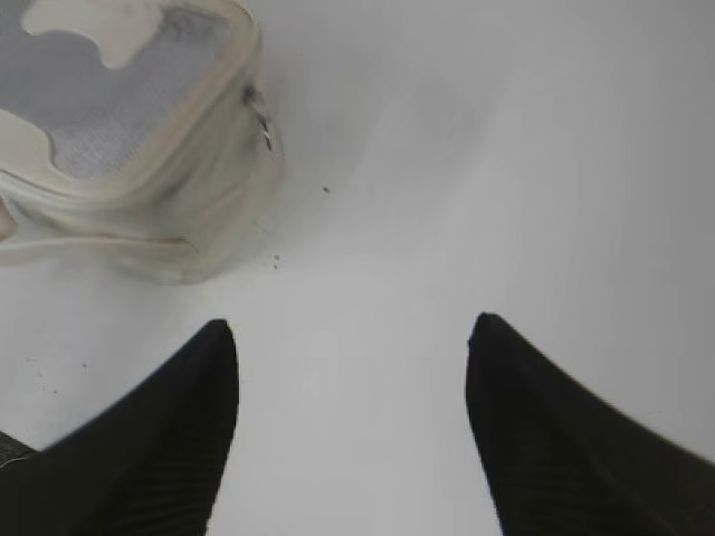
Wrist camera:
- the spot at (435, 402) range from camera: 36 cm
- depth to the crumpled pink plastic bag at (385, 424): No crumpled pink plastic bag visible
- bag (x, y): (168, 190)
